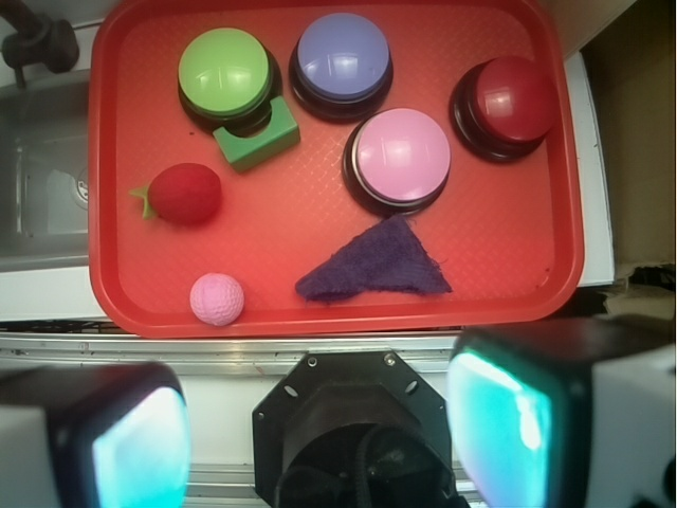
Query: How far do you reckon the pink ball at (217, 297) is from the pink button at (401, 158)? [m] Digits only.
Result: 0.17
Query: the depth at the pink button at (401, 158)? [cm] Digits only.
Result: 26
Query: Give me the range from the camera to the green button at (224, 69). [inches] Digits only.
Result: 10
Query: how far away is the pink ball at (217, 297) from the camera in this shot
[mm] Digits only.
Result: 258
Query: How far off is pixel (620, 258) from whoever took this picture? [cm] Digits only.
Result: 30
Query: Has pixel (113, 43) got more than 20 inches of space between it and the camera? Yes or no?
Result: No
